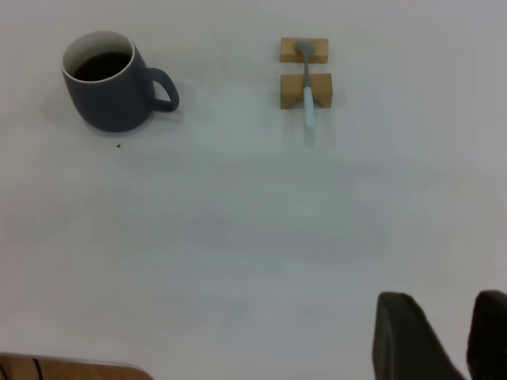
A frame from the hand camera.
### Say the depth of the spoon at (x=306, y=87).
about 22.7 in

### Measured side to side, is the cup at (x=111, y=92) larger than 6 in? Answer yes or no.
no

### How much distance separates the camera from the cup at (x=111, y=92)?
about 20.9 in

